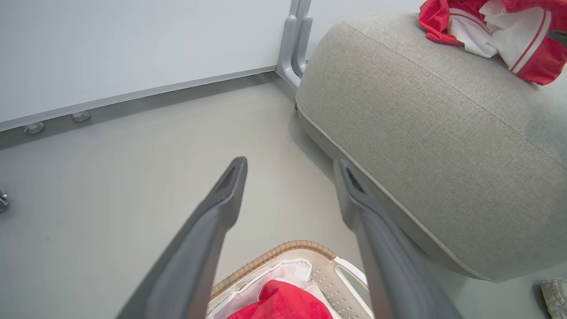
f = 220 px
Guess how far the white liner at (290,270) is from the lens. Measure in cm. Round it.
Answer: 33
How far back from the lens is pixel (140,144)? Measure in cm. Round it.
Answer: 55
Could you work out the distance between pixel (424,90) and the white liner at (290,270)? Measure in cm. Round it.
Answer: 36
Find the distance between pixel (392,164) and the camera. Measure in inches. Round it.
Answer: 16
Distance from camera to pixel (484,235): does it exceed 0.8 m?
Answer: No
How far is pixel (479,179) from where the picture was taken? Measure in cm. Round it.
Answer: 32
